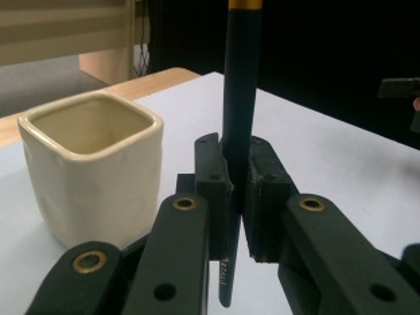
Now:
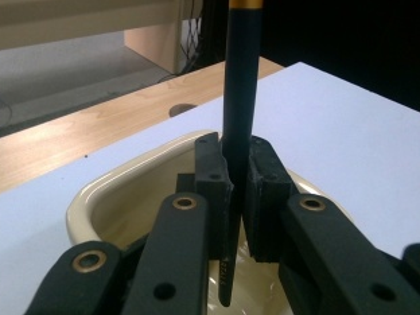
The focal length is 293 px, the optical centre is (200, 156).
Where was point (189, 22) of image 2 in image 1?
[140, 46]
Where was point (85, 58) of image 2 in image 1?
[40, 82]
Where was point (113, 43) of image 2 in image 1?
[69, 68]
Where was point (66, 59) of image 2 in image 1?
[21, 83]
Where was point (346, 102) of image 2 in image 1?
hidden
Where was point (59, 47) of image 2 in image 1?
[14, 72]
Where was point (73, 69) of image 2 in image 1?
[28, 92]
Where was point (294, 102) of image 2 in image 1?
[202, 100]
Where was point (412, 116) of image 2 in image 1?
[290, 107]
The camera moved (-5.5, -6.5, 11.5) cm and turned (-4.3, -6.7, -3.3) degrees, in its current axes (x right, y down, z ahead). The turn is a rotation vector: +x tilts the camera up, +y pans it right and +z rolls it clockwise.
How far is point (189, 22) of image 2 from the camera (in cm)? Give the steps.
Match in image 1: (140, 46)
Lens distortion: small
Corrected for the turn = (140, 46) rotated by (4.3, 6.7, 3.3) degrees = (181, 20)
Disparity in x = 181 - 189 = -8 px, too small to triangulate
Estimated depth ~ 173.0 cm
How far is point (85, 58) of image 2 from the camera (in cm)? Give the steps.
Match in image 1: (40, 82)
Lens distortion: small
Corrected for the turn = (40, 82) rotated by (4.3, 6.7, 3.3) degrees = (84, 55)
Disparity in y = 55 - 58 = -3 px, too small to triangulate
Estimated depth ~ 192.5 cm
